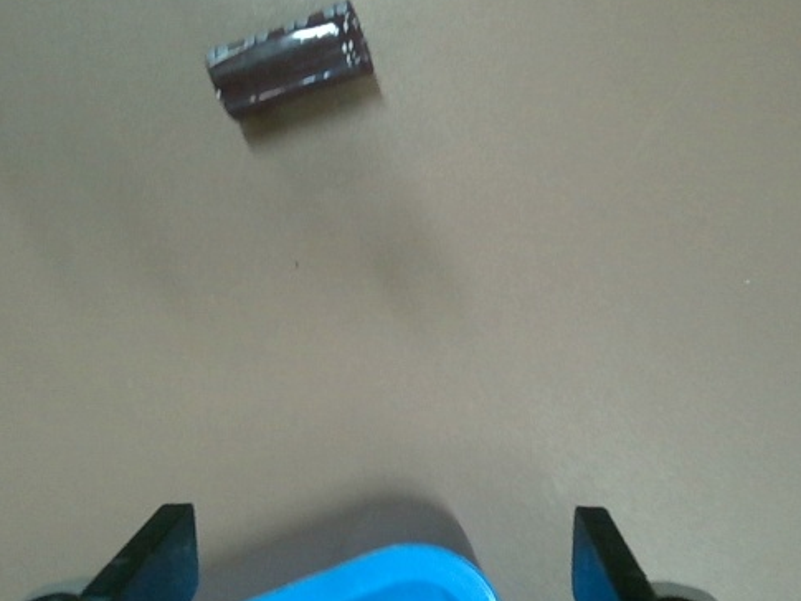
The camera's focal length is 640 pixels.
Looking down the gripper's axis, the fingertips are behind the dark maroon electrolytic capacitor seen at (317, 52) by 3.7 inches.
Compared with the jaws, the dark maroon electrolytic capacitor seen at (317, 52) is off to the left.
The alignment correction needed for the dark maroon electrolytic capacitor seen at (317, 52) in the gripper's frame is 1.2 inches to the left and 5.9 inches up.
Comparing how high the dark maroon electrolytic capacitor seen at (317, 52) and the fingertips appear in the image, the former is higher.
